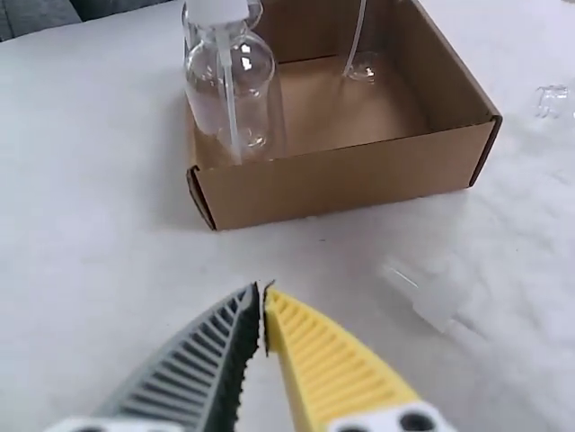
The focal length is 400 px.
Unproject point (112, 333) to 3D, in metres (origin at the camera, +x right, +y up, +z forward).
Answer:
(-0.097, -0.064, 0.223)

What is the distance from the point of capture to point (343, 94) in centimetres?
32.6

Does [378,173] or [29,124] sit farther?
[29,124]

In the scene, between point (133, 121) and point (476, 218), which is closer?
point (476, 218)

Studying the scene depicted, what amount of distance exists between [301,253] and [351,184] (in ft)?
0.165

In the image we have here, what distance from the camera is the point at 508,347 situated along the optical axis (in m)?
0.197

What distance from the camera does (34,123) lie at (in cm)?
34.2

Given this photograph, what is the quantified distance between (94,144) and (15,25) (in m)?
0.225

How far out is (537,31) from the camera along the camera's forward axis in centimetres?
34.9

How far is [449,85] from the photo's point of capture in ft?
0.858

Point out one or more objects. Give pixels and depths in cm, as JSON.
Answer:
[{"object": "brown cardboard box", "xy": [360, 176], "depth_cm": 23.4}]

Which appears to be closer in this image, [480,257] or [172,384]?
[172,384]

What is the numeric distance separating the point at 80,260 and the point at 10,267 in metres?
0.047

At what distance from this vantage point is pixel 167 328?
0.720 feet

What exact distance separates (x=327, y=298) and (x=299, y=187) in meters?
0.064

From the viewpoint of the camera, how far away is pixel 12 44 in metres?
0.425

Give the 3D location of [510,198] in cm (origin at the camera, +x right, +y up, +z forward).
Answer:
(13.4, 1.1, 24.7)

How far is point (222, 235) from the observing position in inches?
9.99
